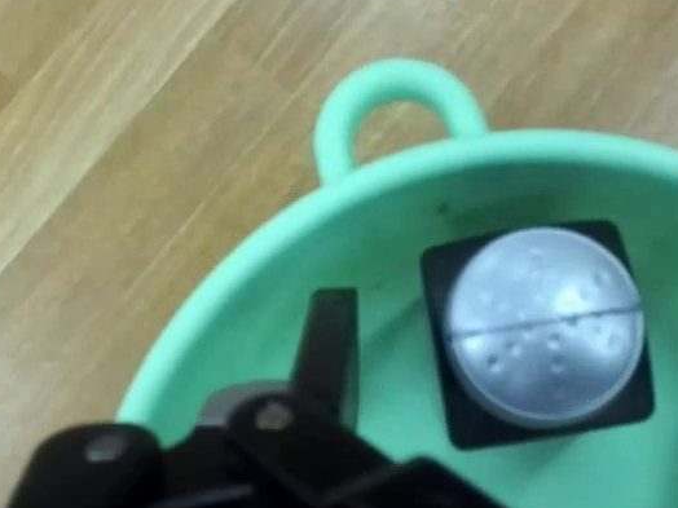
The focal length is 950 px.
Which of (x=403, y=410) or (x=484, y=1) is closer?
(x=403, y=410)

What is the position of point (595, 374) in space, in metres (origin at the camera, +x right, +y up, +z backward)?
(0.043, -0.020, -0.155)

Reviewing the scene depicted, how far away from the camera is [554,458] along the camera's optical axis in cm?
20.4

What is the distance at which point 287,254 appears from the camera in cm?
16.7

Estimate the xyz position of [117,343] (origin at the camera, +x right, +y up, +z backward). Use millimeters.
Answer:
(-50, -20, -227)

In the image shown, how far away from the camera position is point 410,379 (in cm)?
20.4

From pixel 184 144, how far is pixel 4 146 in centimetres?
4.4

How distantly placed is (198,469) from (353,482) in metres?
0.03

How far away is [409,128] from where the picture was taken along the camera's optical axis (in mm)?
227

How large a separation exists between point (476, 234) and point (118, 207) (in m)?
0.10

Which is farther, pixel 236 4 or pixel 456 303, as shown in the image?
pixel 236 4

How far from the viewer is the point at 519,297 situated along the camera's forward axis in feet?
0.52

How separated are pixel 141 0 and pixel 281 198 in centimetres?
6.3

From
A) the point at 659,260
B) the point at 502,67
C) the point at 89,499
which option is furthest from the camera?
the point at 502,67

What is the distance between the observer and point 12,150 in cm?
23.9

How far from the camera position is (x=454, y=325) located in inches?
6.32

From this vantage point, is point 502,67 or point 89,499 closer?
point 89,499

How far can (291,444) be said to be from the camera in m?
0.11

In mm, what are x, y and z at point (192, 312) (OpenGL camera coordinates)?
(-25, -10, -169)

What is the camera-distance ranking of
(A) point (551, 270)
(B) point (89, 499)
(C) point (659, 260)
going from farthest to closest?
(C) point (659, 260)
(A) point (551, 270)
(B) point (89, 499)

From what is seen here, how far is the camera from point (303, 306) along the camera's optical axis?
0.18 metres

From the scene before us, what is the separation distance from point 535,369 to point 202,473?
0.210 feet

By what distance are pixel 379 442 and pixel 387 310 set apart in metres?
0.03
